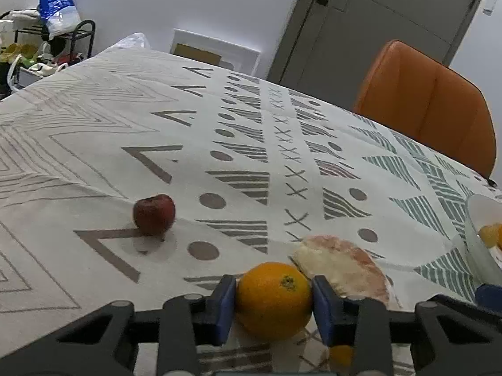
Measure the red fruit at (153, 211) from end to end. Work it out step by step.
Physical size ≈ 2.2 cm
Opposite edges: (153, 195), (153, 235)
Size in pixels = 235 - 195 = 40 px
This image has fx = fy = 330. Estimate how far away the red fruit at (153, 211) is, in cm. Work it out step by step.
Depth = focal length × physical size / size in pixels = 330 × 2.2 / 40 = 18.2 cm
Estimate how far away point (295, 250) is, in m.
0.21
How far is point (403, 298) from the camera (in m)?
0.21
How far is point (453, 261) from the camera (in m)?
0.27
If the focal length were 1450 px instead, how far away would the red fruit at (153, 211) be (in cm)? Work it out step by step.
Depth = focal length × physical size / size in pixels = 1450 × 2.2 / 40 = 79.8 cm
